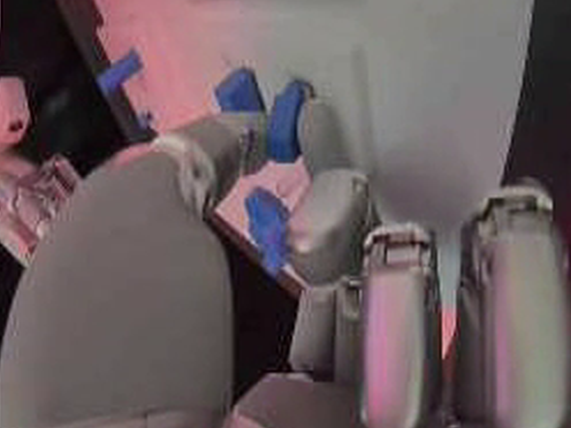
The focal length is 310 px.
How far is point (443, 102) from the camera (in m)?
0.09
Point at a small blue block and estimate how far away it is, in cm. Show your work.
Position in the image: (240, 93)
Endpoints: (215, 89), (259, 89)
Span in pixels = 259 − 215 = 44 px
Actual span ≈ 2.1 cm
Depth = focal length × actual span / span in pixels = 310 × 2.1 / 44 = 14.8 cm
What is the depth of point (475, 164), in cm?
9.3
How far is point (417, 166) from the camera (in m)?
0.11
